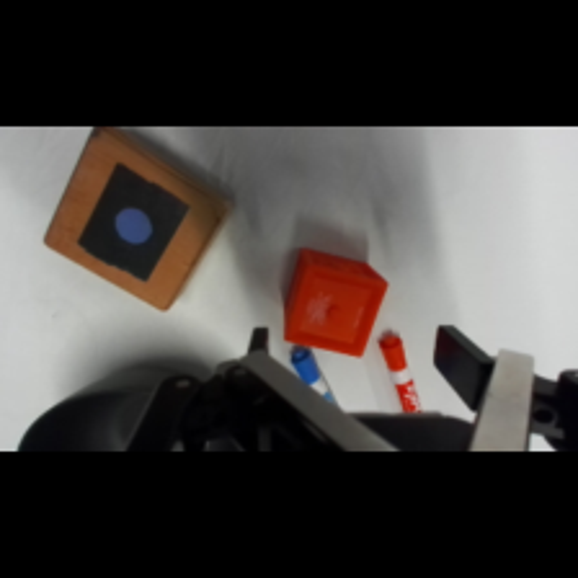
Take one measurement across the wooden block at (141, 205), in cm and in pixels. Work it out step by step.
True size ~ 8.2 cm
Edges: (100, 274), (165, 166)
Size in pixels = sqrt((165 - 100)**2 + (274 - 166)**2) = 126 px
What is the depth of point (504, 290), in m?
0.248
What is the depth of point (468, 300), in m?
0.250
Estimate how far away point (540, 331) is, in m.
0.259
